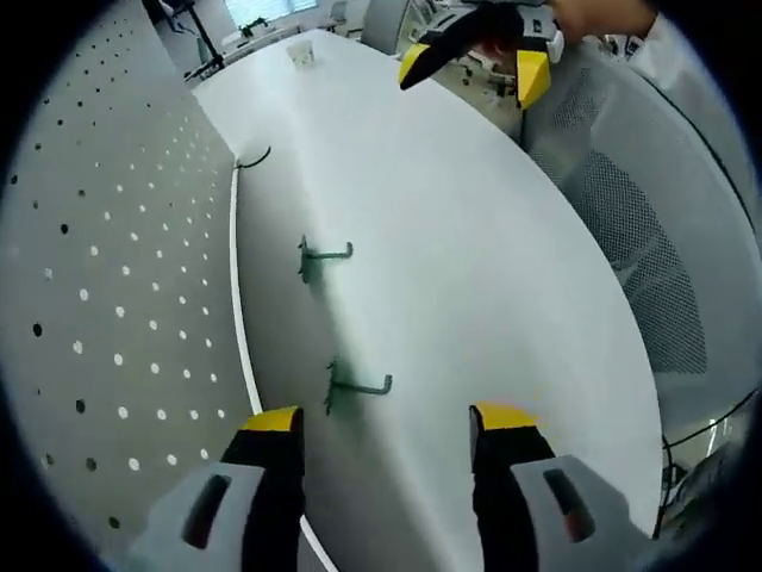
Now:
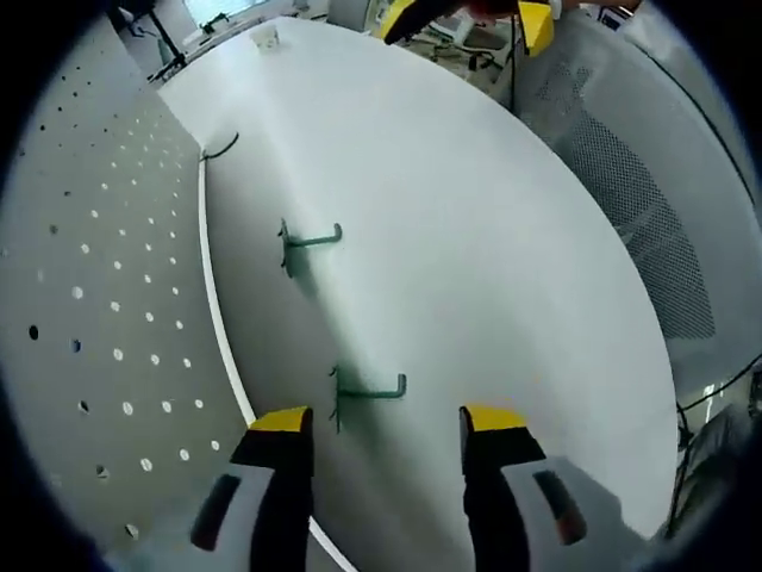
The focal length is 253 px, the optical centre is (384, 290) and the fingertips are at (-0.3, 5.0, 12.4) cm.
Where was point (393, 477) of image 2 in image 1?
[371, 465]
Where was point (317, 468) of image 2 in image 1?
[307, 467]
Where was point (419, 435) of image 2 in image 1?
[399, 430]
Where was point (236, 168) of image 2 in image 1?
[267, 181]
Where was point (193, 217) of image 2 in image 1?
[223, 227]
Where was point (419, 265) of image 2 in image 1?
[417, 282]
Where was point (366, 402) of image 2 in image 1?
[356, 395]
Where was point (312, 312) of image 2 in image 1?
[321, 316]
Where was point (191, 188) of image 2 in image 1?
[224, 197]
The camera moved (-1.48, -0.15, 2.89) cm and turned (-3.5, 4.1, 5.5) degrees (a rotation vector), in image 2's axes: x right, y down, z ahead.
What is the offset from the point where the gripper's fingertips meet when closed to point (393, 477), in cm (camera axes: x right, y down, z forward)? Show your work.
In image 1: (371, 465)
Lens distortion: too large to triangulate
Depth by eye ≈ 13.2 cm
Right of the camera ≈ 0.6 cm
Down from the camera ≈ 12.2 cm
From the fingertips = (right, down, depth) - fingertips = (0.6, 12.2, 13.2) - (-0.3, 5.0, 12.4) = (0.9, 7.2, 0.8) cm
Between the fingers? no
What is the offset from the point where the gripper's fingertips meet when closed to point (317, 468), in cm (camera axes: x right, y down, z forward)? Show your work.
In image 1: (307, 467)
Lens distortion: too large to triangulate
Depth by eye ≈ 13.6 cm
Right of the camera ≈ -4.6 cm
Down from the camera ≈ 12.1 cm
From the fingertips = (right, down, depth) - fingertips = (-4.6, 12.1, 13.6) - (-0.3, 5.0, 12.4) = (-4.3, 7.1, 1.2) cm
Between the fingers? no
